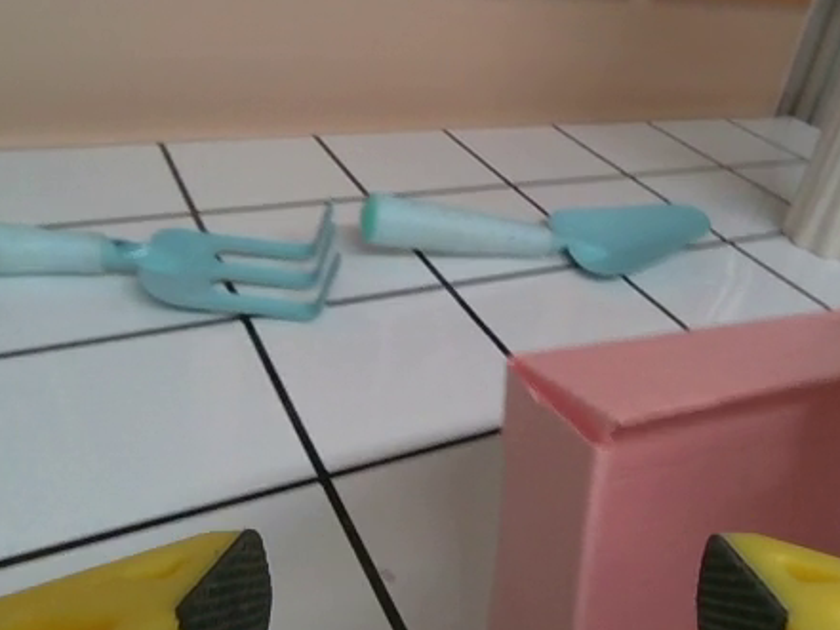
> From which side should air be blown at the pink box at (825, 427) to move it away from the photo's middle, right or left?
left
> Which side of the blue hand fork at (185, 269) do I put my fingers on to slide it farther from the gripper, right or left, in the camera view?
right
